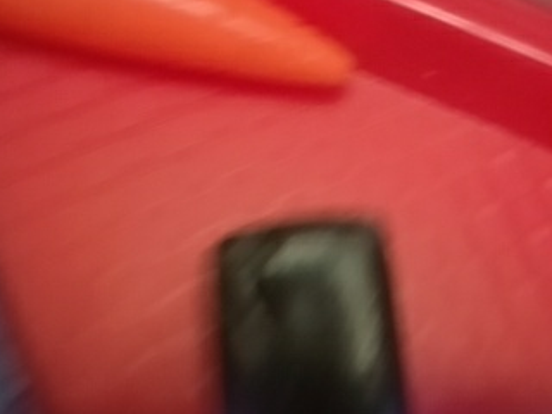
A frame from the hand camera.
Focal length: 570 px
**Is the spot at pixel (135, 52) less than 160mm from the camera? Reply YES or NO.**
YES

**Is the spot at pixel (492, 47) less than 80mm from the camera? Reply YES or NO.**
NO

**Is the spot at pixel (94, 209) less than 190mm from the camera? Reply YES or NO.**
YES

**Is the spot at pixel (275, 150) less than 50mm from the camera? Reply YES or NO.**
NO

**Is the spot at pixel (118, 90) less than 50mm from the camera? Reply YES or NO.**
NO

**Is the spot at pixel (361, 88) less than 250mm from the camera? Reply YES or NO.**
YES

